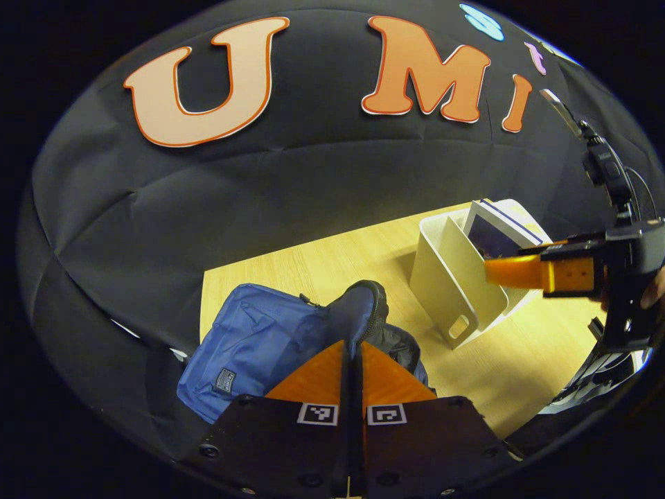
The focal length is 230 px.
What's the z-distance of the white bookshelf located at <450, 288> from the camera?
~0.338 metres
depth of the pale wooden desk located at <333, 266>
~0.581 metres
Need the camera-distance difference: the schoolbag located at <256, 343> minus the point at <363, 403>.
~0.256 metres
